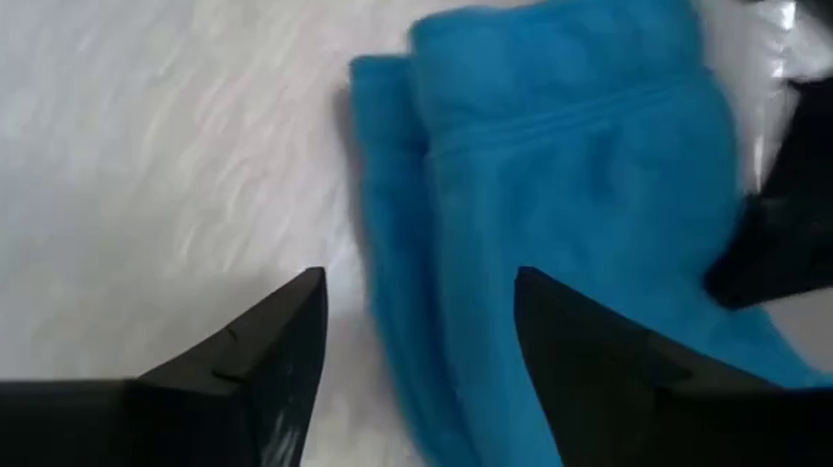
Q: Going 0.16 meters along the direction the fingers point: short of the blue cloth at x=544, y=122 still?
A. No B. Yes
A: A.
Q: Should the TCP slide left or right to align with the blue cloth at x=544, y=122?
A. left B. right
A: B.
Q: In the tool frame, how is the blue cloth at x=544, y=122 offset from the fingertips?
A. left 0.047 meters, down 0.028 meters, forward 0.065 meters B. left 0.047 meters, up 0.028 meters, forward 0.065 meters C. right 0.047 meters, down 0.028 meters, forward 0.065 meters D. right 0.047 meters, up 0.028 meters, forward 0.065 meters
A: D.
